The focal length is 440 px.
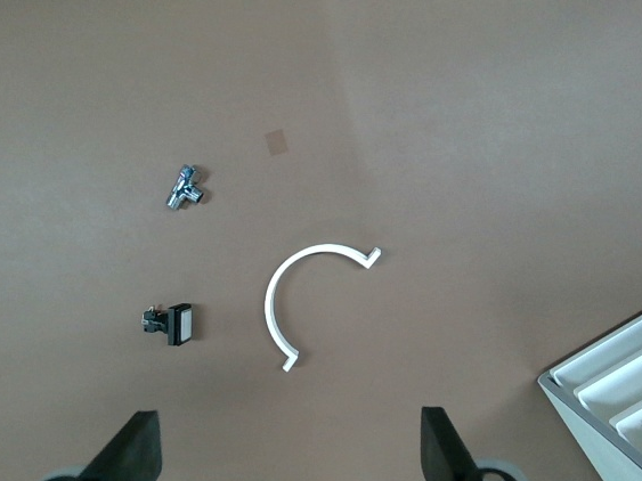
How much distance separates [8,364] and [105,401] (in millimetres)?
147

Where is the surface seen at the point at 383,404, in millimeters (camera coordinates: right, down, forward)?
(84, 221, 589)

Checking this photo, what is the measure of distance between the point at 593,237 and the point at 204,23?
22.46 inches

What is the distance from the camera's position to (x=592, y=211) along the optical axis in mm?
562

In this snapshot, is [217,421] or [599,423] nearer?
[599,423]

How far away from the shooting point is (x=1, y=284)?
0.603 m

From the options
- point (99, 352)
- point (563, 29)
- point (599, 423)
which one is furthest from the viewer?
point (99, 352)

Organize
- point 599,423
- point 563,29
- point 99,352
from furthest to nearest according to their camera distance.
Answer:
point 99,352
point 563,29
point 599,423

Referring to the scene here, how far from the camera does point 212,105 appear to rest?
0.577 meters

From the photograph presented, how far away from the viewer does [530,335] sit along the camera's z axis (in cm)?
57.5

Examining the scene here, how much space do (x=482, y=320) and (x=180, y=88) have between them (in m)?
0.498

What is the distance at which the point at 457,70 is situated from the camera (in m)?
0.560

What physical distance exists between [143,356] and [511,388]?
0.499 meters

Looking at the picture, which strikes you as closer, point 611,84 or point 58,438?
point 611,84

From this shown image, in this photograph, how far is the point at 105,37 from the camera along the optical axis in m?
0.577

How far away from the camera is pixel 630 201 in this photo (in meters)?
0.559

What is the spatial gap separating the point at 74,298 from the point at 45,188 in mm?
153

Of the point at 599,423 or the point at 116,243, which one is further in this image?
the point at 116,243

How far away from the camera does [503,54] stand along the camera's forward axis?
21.93 inches

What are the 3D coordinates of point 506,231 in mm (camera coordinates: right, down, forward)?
(239, -11, 569)

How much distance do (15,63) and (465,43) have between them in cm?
58.7

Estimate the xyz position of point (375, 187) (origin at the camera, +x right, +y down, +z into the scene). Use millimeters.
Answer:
(70, -68, 573)

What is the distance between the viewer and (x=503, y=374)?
579 millimetres
